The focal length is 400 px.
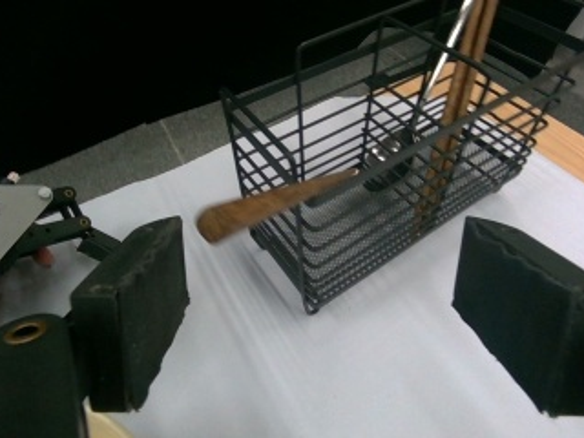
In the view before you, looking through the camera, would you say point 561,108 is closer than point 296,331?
No

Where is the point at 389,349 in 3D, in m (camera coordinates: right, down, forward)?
(0.062, 0.083, 0.253)

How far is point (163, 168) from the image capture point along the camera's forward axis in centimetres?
121.5

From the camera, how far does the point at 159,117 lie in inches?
47.16

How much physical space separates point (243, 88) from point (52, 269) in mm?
1097

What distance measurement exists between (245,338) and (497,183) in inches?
9.01

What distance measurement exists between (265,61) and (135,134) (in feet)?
1.618

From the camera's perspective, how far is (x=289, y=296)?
27.8 cm

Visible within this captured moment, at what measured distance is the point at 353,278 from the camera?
0.263 m

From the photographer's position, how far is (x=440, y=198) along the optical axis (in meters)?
0.268

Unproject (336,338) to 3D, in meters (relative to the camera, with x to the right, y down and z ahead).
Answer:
(0.029, 0.078, 0.258)

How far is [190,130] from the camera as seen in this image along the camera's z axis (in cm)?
132.1

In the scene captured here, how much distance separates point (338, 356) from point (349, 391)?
2.1 centimetres

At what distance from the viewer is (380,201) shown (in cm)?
32.5

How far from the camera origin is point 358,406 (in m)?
0.233

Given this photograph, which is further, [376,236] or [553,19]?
[553,19]

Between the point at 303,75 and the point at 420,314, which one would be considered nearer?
the point at 303,75

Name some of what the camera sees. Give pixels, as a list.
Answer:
- wire basket (411, 154)
